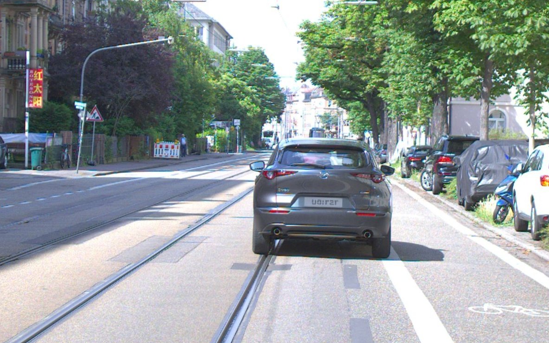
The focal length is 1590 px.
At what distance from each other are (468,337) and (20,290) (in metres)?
4.65

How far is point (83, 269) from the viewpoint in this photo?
17297 millimetres

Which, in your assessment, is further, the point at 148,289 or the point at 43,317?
the point at 148,289

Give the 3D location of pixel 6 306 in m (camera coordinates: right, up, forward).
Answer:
(-2.30, -1.16, 13.64)

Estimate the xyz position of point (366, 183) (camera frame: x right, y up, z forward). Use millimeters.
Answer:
(1128, -151, 19521)

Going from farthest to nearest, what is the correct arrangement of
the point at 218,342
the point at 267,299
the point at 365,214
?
the point at 365,214, the point at 267,299, the point at 218,342

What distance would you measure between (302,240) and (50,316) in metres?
7.72

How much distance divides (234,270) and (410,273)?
81.6 inches

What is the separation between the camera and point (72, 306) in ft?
45.7

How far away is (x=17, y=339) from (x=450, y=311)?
4.45 m

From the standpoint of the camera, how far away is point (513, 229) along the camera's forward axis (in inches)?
1155

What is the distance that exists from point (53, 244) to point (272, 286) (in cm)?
606

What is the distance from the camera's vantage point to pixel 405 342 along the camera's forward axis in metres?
12.0

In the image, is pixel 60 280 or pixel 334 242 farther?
pixel 334 242

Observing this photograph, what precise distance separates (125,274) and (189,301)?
8.30 ft

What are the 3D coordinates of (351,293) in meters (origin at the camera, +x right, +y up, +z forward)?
(0.75, -1.18, 15.50)

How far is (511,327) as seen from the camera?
43.9ft

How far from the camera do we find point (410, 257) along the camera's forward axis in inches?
819

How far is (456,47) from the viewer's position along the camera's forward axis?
45.3m

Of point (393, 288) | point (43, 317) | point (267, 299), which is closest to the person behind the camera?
point (43, 317)

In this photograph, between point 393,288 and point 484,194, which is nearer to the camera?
point 393,288

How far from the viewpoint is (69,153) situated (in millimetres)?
69246

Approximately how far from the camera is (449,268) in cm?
1948
